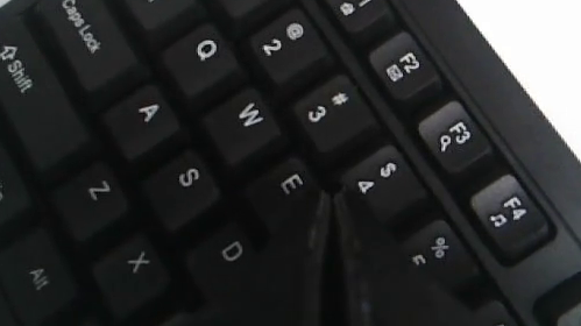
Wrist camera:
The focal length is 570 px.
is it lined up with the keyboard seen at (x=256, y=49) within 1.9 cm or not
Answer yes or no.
no

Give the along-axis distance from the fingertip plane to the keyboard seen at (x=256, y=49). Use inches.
Roughly 1 in ahead of the tips.

